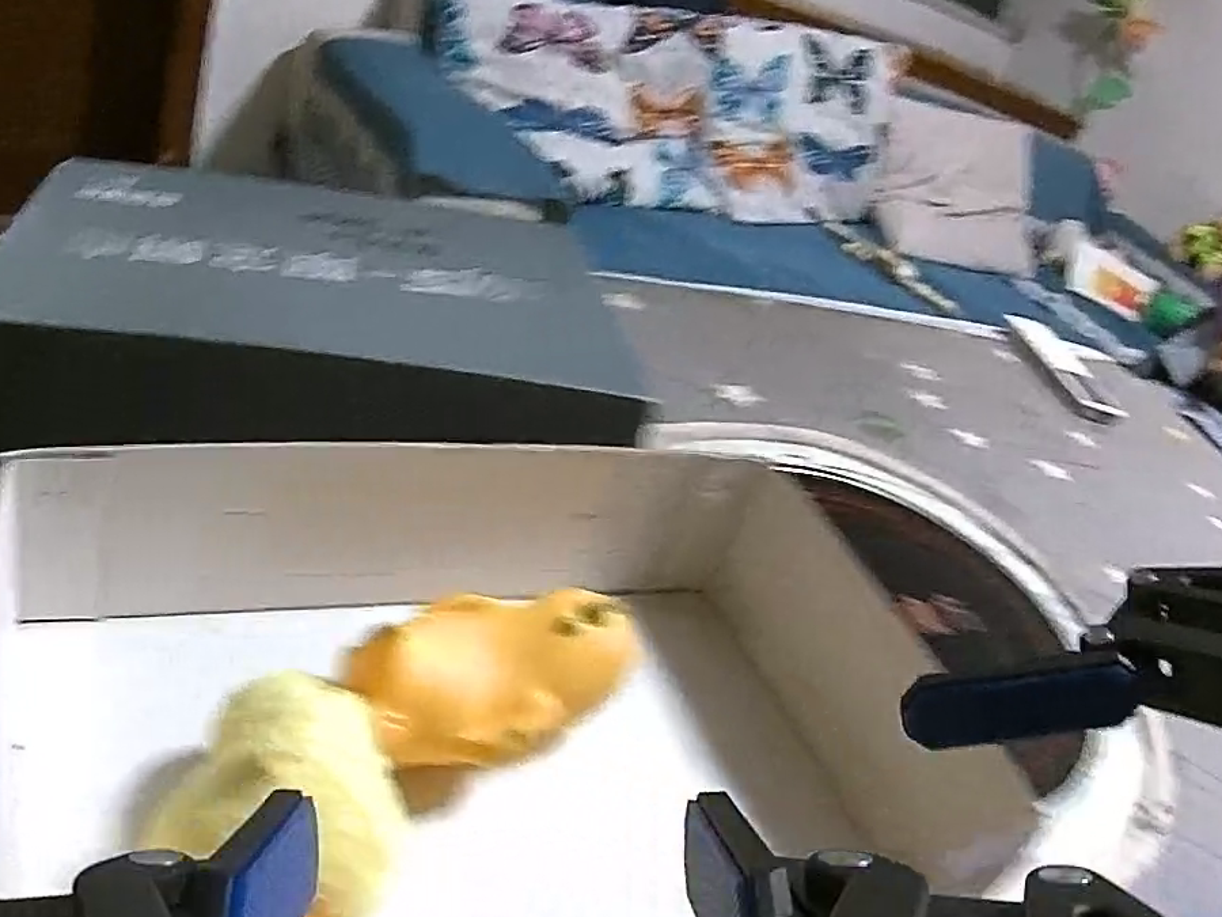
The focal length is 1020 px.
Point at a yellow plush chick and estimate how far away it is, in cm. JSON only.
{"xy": [289, 728], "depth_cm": 23.7}
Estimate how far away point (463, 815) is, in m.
0.292
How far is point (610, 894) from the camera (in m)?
0.280
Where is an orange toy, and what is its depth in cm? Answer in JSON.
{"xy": [470, 685], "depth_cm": 28.0}
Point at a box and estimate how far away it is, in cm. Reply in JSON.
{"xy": [145, 306], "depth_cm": 35.0}
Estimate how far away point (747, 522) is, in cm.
38.0
